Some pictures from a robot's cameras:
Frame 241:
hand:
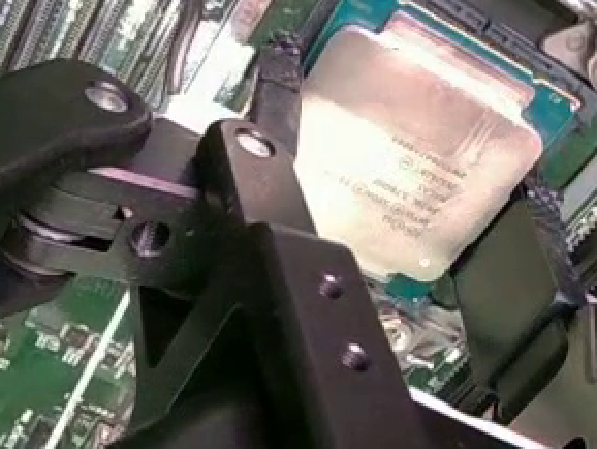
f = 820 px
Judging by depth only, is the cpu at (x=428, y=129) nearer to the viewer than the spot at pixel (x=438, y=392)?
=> yes
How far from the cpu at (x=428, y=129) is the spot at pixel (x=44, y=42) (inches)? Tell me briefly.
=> ~2.7 inches
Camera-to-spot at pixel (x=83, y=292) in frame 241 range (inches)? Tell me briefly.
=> That's 7.1 inches.
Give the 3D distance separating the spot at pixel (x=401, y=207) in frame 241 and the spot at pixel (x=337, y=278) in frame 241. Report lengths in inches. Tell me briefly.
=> I get 2.5 inches.
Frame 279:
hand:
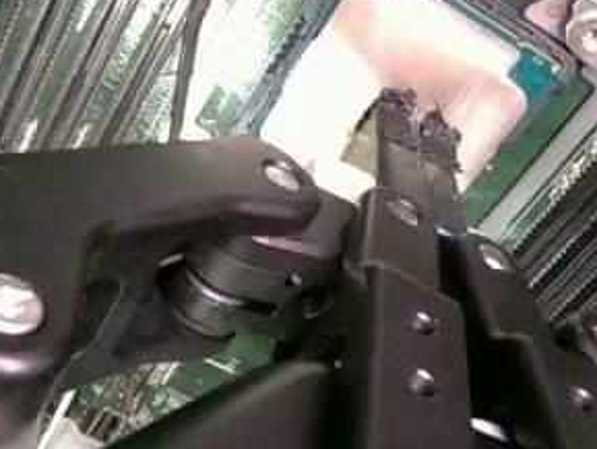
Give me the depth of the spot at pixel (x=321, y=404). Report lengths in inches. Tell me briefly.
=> Around 3.2 inches.
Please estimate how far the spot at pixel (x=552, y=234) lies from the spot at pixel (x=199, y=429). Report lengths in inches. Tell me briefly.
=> Just about 5.0 inches.
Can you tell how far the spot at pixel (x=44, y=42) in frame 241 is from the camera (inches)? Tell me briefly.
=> That's 5.7 inches.
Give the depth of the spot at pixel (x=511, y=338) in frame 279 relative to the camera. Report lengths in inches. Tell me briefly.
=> Roughly 4.0 inches.
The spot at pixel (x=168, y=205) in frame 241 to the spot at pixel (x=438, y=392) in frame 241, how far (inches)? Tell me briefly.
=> ~4.1 inches
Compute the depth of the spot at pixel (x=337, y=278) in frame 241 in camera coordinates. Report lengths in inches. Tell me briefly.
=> It's roughly 3.4 inches from the lens.
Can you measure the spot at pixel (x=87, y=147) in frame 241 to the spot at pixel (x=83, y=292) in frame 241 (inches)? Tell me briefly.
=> Close to 3.5 inches.
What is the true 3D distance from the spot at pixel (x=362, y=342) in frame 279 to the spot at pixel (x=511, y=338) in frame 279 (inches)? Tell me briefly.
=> roughly 1.1 inches
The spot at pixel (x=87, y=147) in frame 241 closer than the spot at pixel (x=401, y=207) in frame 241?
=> yes
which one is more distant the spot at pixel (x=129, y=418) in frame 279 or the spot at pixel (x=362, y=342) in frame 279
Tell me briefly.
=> The spot at pixel (x=129, y=418) in frame 279, it's more distant.
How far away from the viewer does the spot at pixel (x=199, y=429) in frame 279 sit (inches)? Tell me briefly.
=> It's roughly 2.9 inches from the lens.
